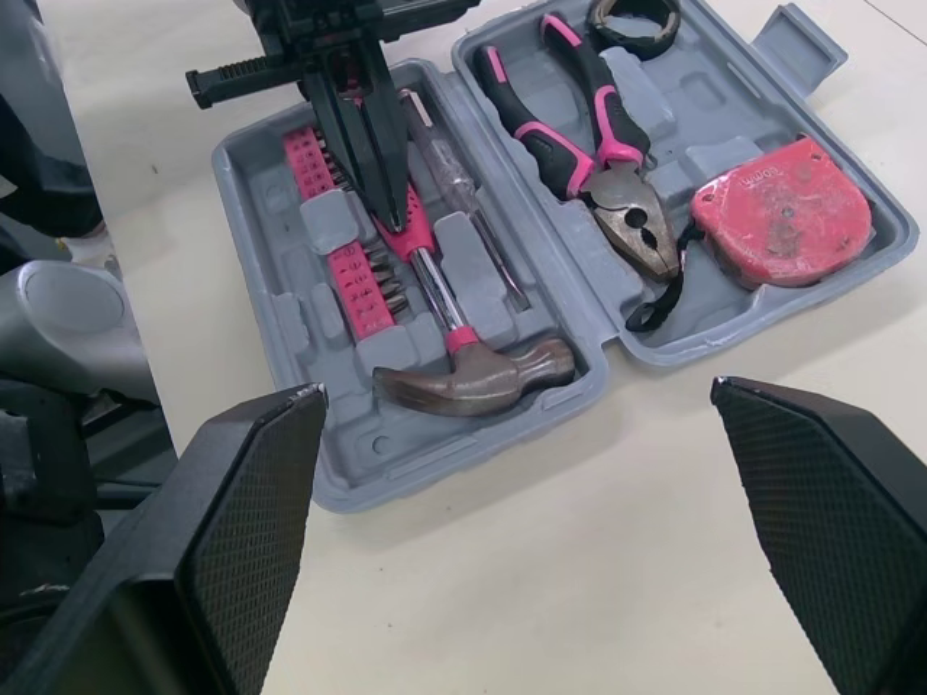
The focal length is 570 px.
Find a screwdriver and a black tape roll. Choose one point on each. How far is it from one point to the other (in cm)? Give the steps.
Screwdriver: pixel (458, 187), depth ≈ 25.8 cm
Black tape roll: pixel (635, 47), depth ≈ 27.7 cm
Difference across the image ≈ 11.3 cm
Depth difference = 27.7 - 25.8 = 1.9 cm
Straight-line distance = sqrt(difference across the image^2 + depth difference^2) = sqrt(11.3^2 + 1.9^2) = 11.5 cm
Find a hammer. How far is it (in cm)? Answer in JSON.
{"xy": [487, 382], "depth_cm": 21.5}
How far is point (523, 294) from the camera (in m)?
0.23
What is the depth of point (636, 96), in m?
0.27
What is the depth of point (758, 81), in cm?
25.8
